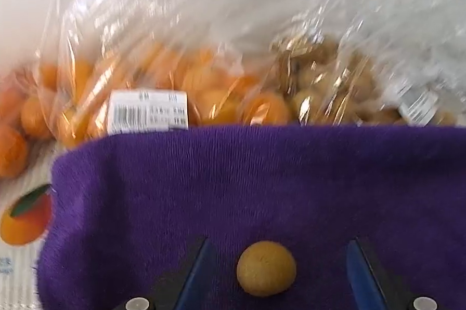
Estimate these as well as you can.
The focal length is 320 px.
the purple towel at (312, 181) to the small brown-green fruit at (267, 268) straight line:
0.058 m
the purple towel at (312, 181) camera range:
0.177 m
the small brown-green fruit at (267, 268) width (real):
0.028 m
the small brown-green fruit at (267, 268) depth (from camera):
0.139 m
